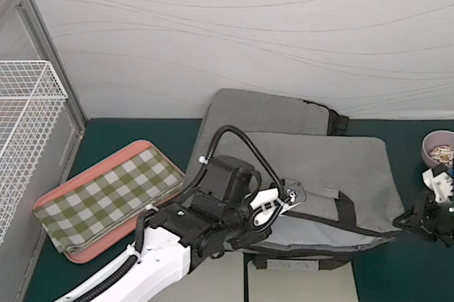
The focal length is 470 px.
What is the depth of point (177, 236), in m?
0.570
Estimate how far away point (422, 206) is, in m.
0.818
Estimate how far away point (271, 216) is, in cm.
70.7
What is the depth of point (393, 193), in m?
0.967
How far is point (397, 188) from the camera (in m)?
0.983
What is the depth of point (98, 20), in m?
1.028
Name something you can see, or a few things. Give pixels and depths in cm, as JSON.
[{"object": "green checkered cloth", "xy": [78, 217], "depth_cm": 104.1}]
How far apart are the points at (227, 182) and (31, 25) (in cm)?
68.1
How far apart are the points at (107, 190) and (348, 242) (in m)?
0.569
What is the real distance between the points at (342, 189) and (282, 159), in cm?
18.4
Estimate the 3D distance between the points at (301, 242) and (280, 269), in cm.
6.7
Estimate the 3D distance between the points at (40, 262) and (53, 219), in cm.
9.3
